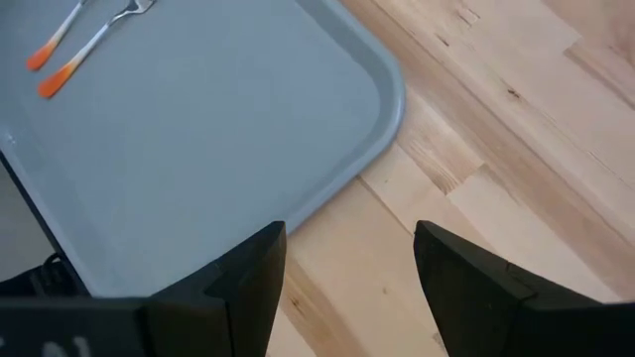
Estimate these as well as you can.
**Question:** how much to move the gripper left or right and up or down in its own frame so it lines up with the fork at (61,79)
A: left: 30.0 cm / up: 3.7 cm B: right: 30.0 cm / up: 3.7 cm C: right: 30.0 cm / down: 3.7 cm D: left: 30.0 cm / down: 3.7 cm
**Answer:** A

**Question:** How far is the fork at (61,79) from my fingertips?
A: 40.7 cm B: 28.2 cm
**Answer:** A

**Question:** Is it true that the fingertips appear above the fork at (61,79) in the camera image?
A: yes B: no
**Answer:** B

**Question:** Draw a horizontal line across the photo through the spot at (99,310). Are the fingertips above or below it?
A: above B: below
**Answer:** A

